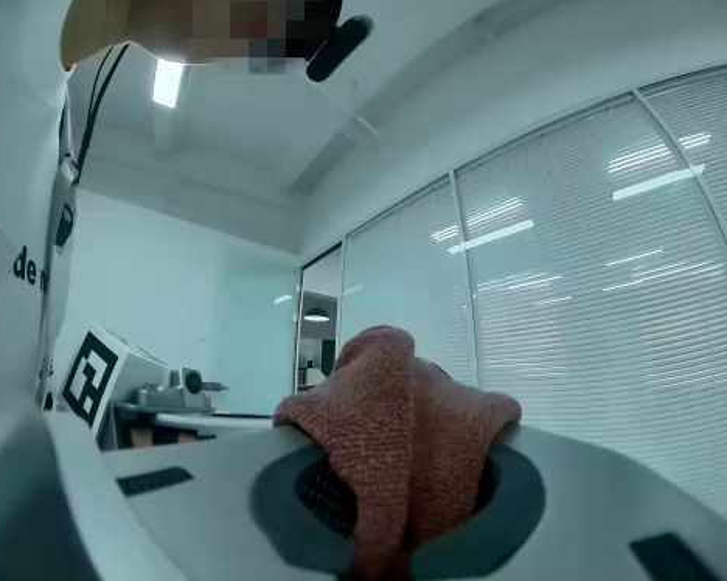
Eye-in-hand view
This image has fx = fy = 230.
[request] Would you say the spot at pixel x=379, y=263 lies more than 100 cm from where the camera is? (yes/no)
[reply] yes
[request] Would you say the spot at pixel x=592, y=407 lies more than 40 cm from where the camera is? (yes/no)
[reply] yes
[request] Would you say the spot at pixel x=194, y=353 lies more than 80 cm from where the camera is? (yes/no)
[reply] yes
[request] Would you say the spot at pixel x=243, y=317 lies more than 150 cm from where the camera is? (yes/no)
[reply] yes
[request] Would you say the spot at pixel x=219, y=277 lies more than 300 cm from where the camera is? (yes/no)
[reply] no
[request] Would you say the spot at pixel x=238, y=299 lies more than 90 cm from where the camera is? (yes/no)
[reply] yes
